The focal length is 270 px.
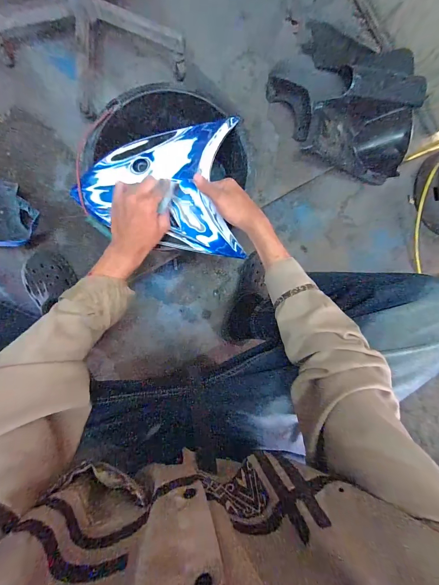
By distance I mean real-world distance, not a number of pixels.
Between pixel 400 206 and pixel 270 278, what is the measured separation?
2.202 feet

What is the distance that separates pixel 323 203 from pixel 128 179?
61.1 centimetres

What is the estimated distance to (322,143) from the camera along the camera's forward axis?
770 millimetres

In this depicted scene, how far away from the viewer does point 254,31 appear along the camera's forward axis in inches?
33.24

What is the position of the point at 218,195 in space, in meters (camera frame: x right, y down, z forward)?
(-0.002, -0.162, 0.453)

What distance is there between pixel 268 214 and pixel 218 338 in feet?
1.304

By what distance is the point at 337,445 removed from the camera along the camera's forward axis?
11.94 inches

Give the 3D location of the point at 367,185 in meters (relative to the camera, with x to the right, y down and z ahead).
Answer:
(0.457, -0.332, 0.844)

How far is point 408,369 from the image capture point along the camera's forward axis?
0.387 m

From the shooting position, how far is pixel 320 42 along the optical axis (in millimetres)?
789

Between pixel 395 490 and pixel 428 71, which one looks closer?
pixel 395 490

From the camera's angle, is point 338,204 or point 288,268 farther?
point 338,204

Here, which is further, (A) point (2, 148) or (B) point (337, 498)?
(A) point (2, 148)

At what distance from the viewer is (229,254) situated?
52.8 cm

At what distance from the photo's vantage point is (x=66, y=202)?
807 mm

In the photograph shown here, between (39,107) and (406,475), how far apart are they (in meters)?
1.106

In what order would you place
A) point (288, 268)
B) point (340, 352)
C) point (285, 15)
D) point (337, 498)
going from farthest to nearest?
point (285, 15), point (288, 268), point (340, 352), point (337, 498)

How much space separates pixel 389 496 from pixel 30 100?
3.707 ft

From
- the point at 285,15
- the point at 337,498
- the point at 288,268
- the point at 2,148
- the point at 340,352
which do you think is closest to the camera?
the point at 337,498

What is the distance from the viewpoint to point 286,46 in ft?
2.671

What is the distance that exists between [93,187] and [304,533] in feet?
1.836

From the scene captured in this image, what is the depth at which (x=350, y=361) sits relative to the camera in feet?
1.137

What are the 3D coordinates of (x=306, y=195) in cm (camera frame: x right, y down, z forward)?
(26.7, -29.8, 83.3)
